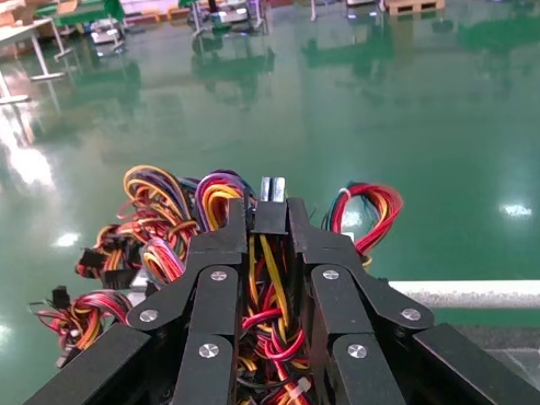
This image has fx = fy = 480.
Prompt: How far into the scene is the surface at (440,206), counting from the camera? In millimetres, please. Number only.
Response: 2525

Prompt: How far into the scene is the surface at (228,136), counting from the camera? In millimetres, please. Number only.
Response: 3603

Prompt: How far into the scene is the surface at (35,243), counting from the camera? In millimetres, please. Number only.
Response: 2518

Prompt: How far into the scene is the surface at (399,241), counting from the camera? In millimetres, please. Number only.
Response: 2345

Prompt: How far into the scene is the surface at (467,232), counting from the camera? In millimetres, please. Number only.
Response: 2327

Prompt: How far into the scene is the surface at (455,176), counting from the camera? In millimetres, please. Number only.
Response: 2724

